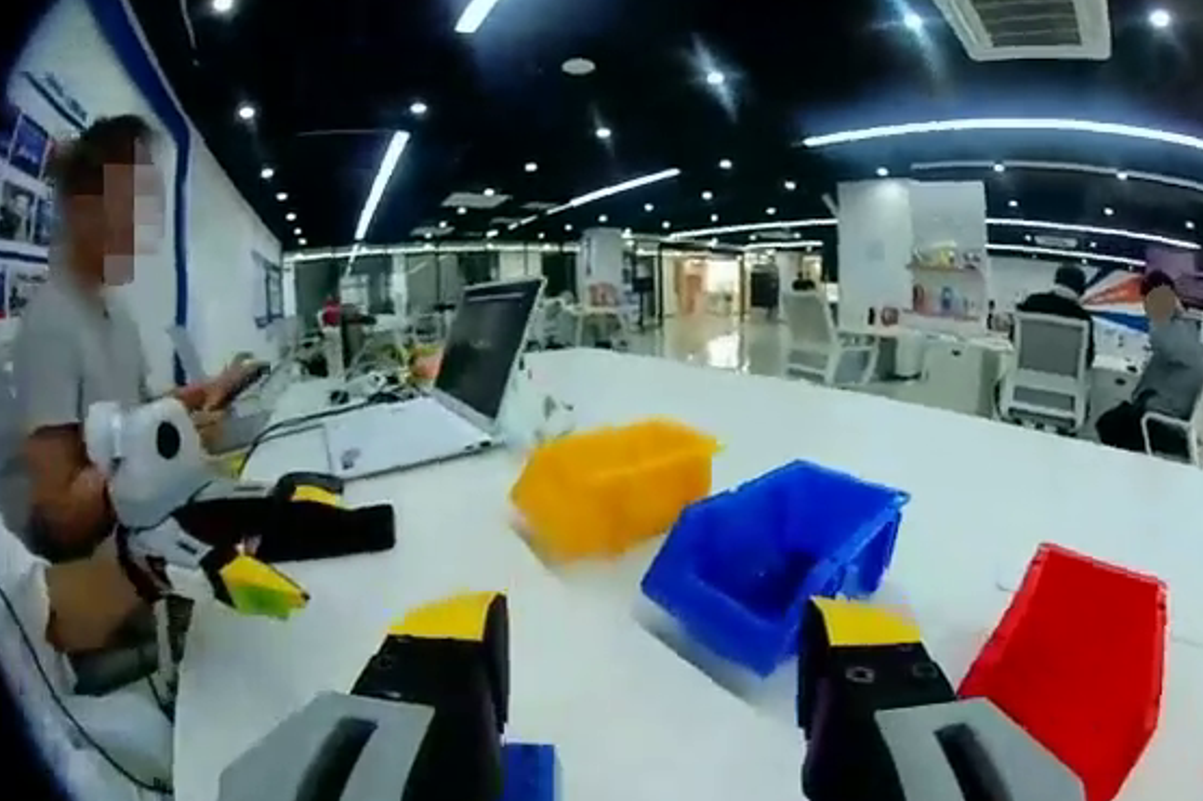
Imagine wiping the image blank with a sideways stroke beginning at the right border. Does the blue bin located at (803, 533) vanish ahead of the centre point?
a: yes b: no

a

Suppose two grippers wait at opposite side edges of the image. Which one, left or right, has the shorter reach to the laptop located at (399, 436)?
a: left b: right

a

